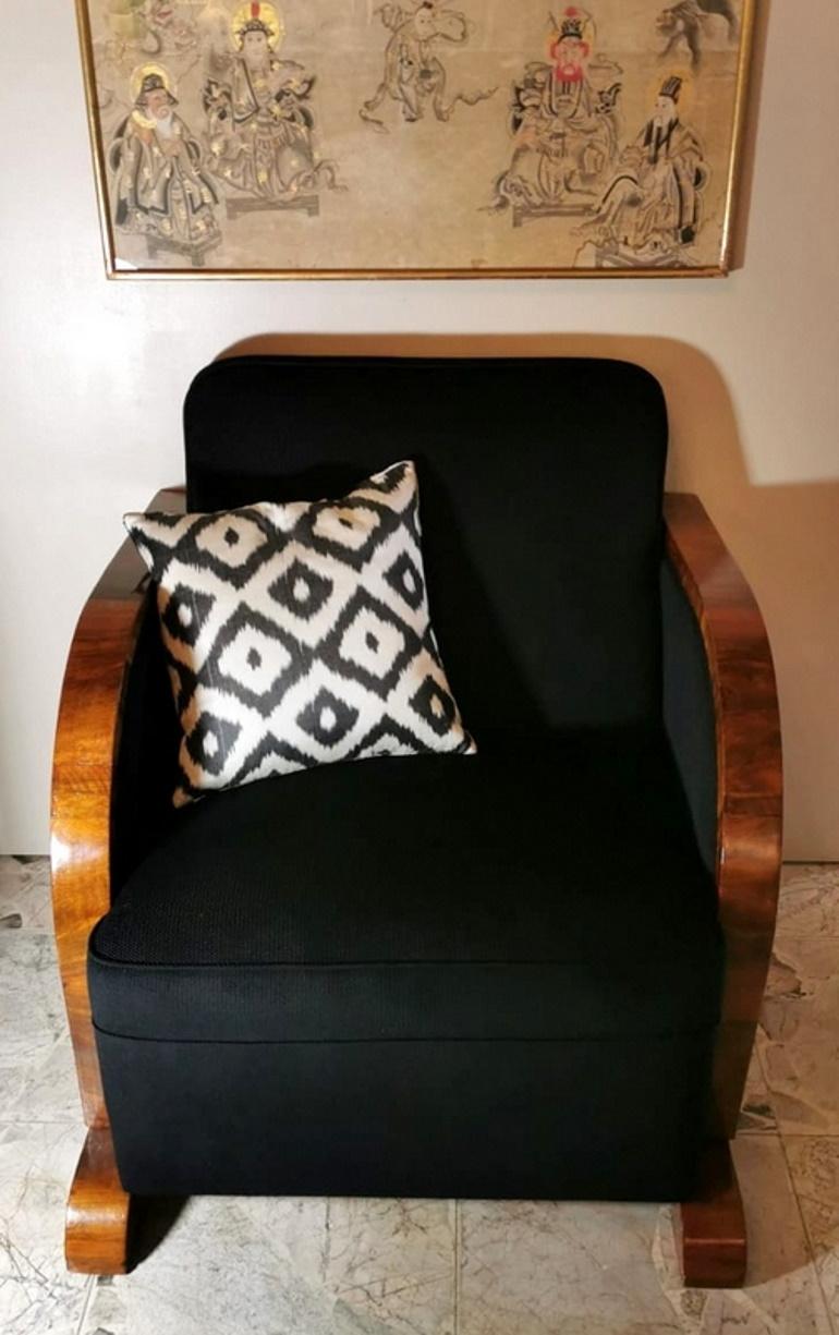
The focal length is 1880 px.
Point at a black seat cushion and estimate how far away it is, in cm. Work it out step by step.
Position in the image: (426, 906)
Opposite edges: (95, 937), (708, 878)
Apparent size = sqrt((708 - 95)^2 + (937 - 878)^2) = 616 px
Real size: about 56.1 cm
Depth = focal length * real size / apparent size = 1880 * 56.1 / 616 = 171.2 cm
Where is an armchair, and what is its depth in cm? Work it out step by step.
Position in the image: (439, 877)
Opposite edges: (339, 1191), (572, 363)
Apparent size = sqrt((572 - 339)^2 + (1191 - 363)^2) = 860 px
Real size: about 81.1 cm
Depth = focal length * real size / apparent size = 1880 * 81.1 / 860 = 177.3 cm
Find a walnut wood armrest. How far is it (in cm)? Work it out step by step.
Position in the image: (733, 781)
Opposite edges: (696, 498), (733, 1133)
Apparent size = sqrt((733 - 696)^2 + (1133 - 498)^2) = 636 px
Real size: about 58.9 cm
Depth = focal length * real size / apparent size = 1880 * 58.9 / 636 = 174.1 cm
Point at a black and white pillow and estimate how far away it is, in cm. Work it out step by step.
Position in the image: (298, 634)
Opposite edges: (126, 528), (474, 743)
Apparent size = sqrt((474 - 126)^2 + (743 - 528)^2) = 409 px
Real size: about 41.2 cm
Depth = focal length * real size / apparent size = 1880 * 41.2 / 409 = 189.4 cm
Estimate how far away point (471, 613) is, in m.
2.069
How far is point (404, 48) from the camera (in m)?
2.013
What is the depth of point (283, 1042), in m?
1.703
